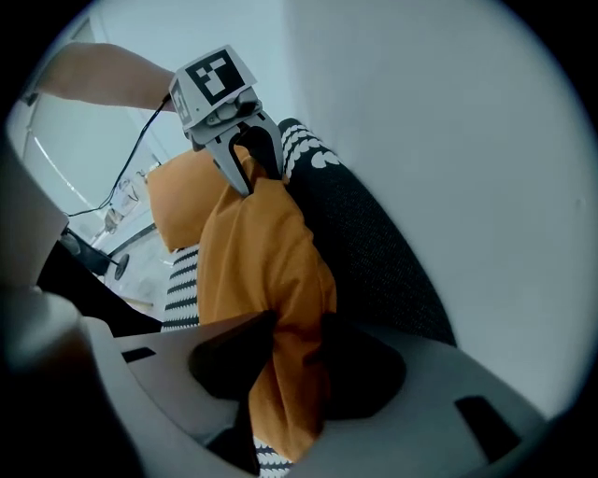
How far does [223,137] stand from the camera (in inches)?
5.49

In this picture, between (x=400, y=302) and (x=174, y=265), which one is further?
(x=174, y=265)

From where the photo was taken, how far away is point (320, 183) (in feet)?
0.53

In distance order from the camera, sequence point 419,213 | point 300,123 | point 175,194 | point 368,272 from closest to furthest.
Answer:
point 419,213
point 368,272
point 300,123
point 175,194

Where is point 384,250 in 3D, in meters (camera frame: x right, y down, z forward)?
(0.069, 0.007, 0.103)

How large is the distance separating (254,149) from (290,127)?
6.55 inches

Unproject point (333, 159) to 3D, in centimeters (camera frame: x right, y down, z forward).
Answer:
(4.5, -11.2, 17.0)

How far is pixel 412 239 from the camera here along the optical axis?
92 millimetres

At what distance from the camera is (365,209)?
12.3cm

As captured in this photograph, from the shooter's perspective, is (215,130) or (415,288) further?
(215,130)

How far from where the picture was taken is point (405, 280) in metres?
0.09

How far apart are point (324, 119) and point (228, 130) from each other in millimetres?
144

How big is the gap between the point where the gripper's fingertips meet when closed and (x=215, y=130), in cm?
21.1

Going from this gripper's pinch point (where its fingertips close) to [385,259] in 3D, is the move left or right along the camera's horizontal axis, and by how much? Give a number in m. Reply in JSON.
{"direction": "right", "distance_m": 0.075}

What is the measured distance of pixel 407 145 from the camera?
0.226 feet

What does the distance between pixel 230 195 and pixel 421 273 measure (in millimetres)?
237

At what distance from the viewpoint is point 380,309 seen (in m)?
0.09

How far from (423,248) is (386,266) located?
0.102 feet

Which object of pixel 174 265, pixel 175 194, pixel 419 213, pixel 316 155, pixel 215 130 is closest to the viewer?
pixel 419 213

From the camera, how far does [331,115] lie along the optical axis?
0.15 m

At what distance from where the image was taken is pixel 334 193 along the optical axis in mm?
146

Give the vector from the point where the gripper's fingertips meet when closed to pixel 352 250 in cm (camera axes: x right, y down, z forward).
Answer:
(5.3, -4.5, 1.2)

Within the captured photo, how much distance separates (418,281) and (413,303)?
0.02 metres

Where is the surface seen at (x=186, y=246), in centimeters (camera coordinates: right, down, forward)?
(-48.4, 2.1, 50.7)

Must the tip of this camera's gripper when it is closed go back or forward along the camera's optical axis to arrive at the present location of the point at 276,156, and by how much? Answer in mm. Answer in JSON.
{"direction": "forward", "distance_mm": 90}

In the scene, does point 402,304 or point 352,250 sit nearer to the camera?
point 402,304

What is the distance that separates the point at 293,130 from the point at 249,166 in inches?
6.39
